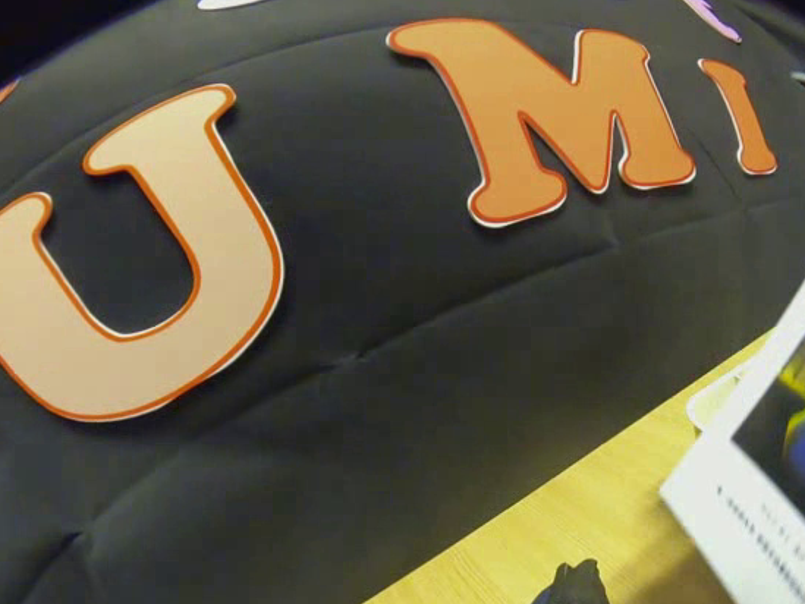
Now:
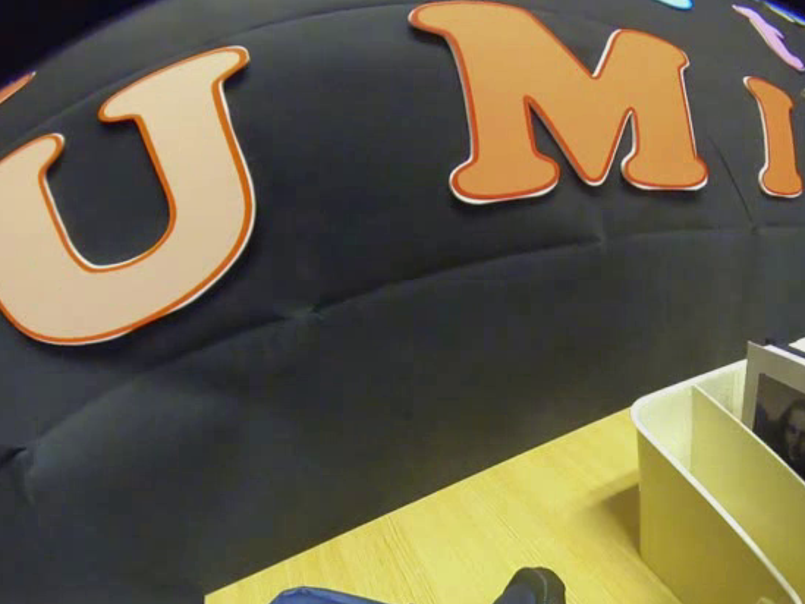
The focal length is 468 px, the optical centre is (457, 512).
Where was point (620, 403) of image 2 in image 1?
[656, 402]
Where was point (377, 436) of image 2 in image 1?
[437, 469]
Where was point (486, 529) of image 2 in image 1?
[555, 545]
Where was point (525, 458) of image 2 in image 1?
[578, 469]
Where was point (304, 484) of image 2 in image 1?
[372, 527]
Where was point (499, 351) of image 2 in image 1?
[539, 370]
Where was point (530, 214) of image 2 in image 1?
[547, 230]
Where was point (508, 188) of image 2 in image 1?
[523, 207]
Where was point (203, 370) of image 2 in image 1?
[254, 428]
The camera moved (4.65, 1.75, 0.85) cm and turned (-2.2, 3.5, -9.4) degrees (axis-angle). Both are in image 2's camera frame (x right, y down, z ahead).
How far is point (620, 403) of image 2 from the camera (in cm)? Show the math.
Match in image 1: (656, 402)
Lens distortion: too large to triangulate
Depth by eye ≈ 64.7 cm
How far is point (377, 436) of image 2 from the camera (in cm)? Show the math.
Match in image 1: (437, 469)
Lens distortion: too large to triangulate
Depth by eye ≈ 52.7 cm
